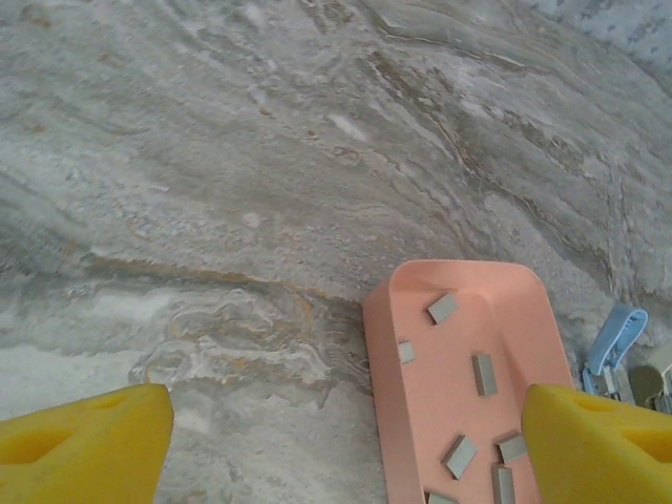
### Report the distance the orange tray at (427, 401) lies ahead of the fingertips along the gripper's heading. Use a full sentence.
Ignoring sideways offset, the orange tray at (427, 401) is ahead of the fingertips along the approach axis by 0.127 m.

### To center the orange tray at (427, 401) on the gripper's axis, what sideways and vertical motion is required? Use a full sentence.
The alignment correction needed for the orange tray at (427, 401) in the tool frame is 0.052 m to the right and 0.126 m down.

